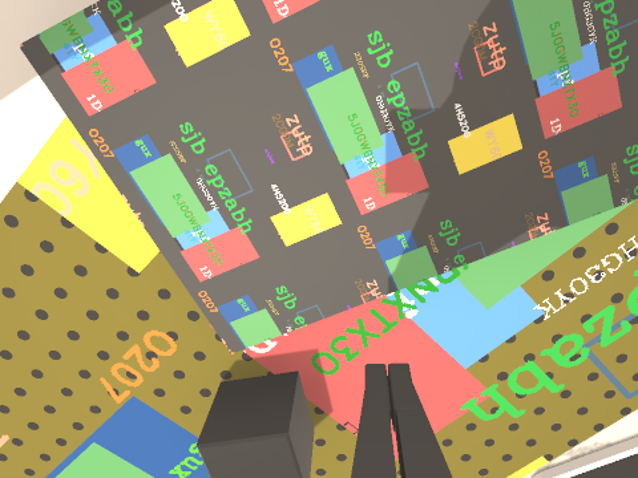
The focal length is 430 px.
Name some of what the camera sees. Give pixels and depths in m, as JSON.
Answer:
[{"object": "book", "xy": [364, 134], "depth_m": 0.141}, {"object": "cube", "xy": [258, 429], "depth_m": 0.169}]

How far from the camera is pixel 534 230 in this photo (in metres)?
0.150

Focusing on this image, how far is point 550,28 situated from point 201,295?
15.1cm

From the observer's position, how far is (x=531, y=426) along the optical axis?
20.3 cm

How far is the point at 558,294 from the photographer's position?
173 millimetres

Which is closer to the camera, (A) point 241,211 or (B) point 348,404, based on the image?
(A) point 241,211

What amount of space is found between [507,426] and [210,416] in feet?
0.462

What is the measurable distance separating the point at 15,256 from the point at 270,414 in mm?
120

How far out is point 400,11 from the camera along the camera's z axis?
125mm

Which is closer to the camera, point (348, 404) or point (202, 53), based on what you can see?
point (202, 53)

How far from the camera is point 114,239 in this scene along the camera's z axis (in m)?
0.176

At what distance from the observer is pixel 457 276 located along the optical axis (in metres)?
0.173

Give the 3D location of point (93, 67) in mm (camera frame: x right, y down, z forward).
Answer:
(-69, -53, 139)

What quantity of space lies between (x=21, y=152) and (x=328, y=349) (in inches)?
5.58

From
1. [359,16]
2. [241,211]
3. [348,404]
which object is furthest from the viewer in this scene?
[348,404]

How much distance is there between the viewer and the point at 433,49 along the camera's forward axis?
0.129 meters

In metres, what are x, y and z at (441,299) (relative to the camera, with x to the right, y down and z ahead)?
(0.052, 0.026, 0.178)

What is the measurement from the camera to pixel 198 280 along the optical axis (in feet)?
0.548
